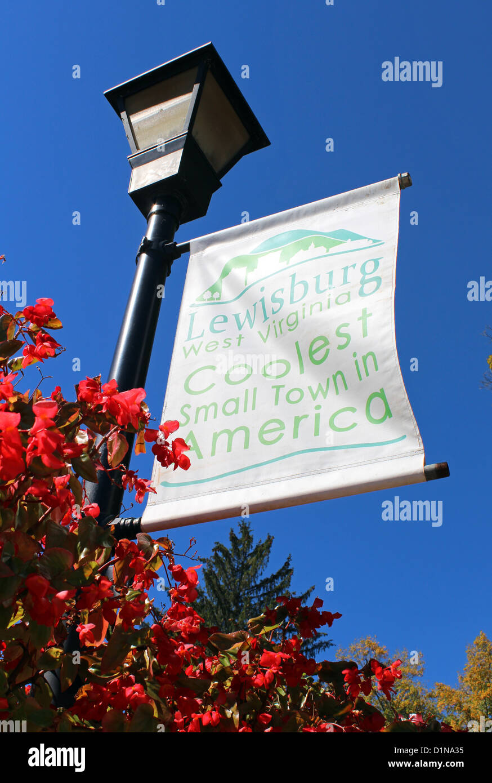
The range offset of the lantern glass panel at pixel <217, 126> beyond the white banner at pixel <289, 365> is 0.4 metres.
The nearer to the camera, of the street lamp at pixel <166, 194> and point <299, 343>, is point <299, 343>.
The distance between the lens and point <144, 165> is 2.0 metres.
Depth-wise, of point <288, 436> and point <390, 212>, the nearer is point <288, 436>.
The actual distance between the lantern glass panel at pixel <217, 126> and the street lamp at pixel <166, 194> is close to 0.3 metres.
